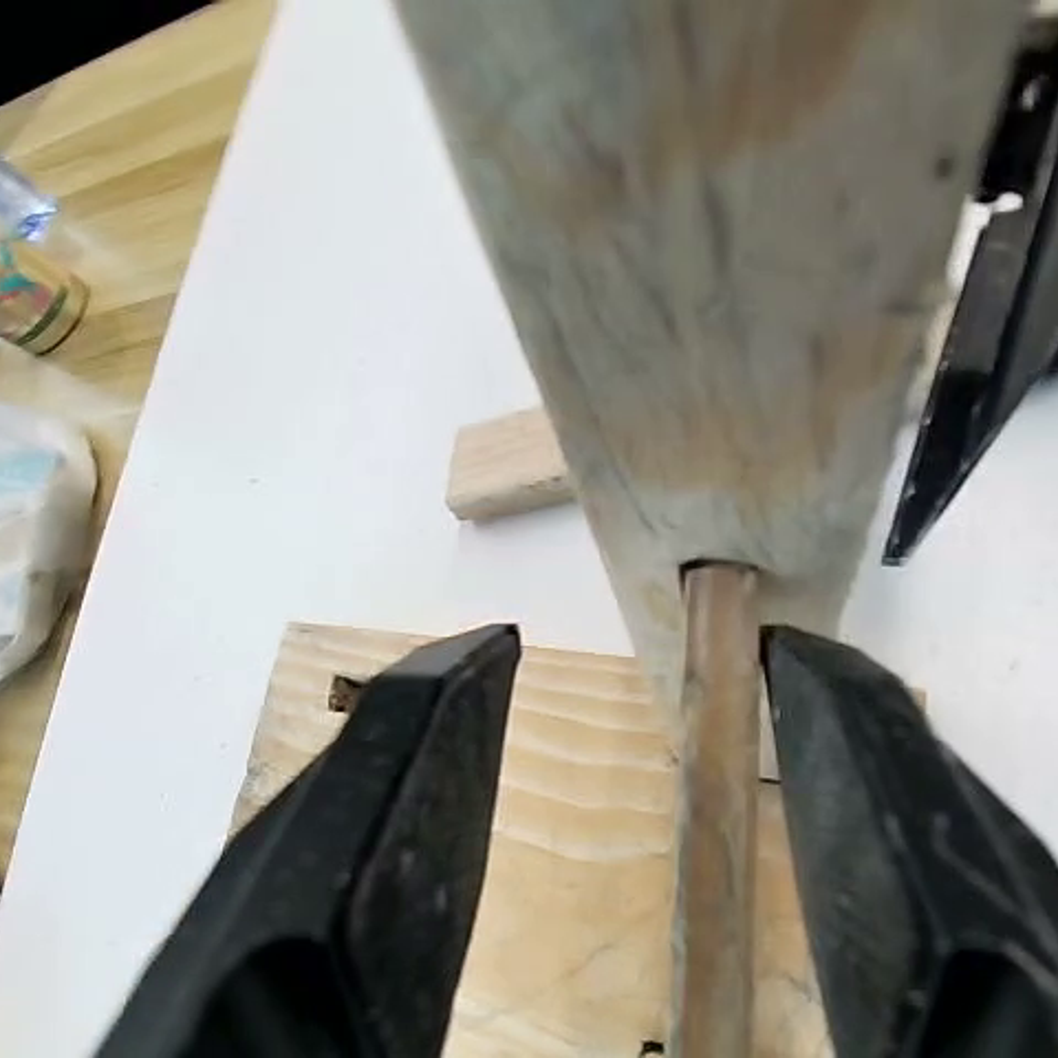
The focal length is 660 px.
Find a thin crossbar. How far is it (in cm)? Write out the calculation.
Pixel: (717, 836)
Opposite edges: (680, 809), (757, 811)
Apparent size = sqrt((757 - 680)^2 + (811 - 809)^2) = 77 px
Actual size ≈ 1.1 cm
Depth = focal length * actual size / apparent size = 660 * 1.1 / 77 = 9.4 cm
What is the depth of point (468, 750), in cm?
7.6
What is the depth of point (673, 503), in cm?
9.0
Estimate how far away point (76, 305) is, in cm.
46.2
